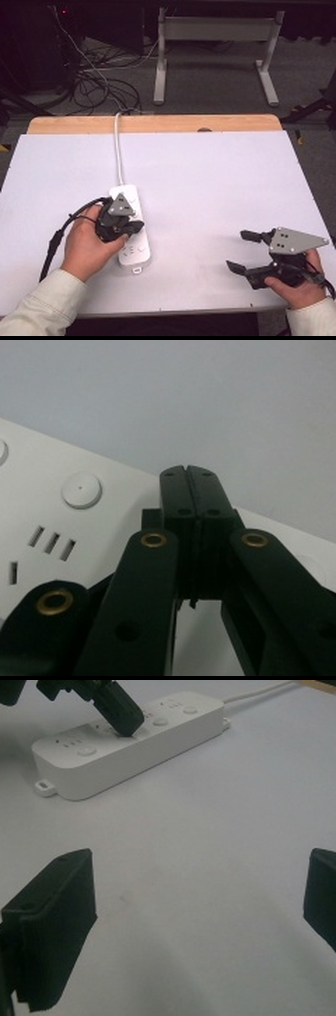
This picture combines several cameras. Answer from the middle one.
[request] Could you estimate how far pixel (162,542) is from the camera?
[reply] 0.076 metres
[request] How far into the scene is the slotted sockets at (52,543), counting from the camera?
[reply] 0.111 metres
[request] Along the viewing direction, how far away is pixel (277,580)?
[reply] 0.063 metres
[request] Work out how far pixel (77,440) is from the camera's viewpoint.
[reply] 0.162 metres
